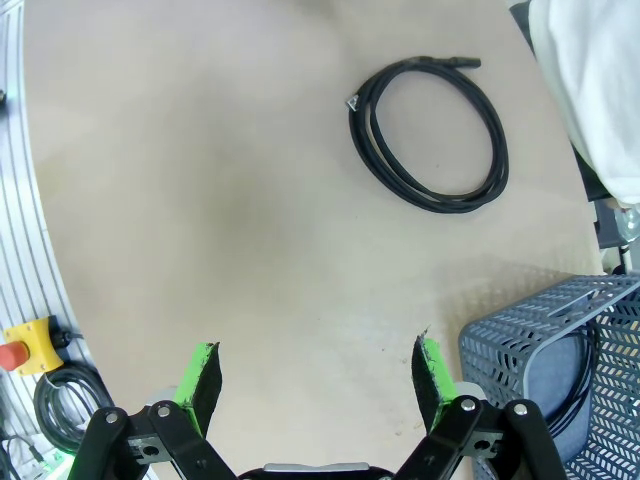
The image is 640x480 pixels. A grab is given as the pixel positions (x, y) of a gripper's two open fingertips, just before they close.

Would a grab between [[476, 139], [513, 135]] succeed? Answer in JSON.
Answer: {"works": true}

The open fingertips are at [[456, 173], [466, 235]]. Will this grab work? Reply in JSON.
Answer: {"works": true}

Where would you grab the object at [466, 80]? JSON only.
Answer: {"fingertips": [[464, 181], [484, 215]]}

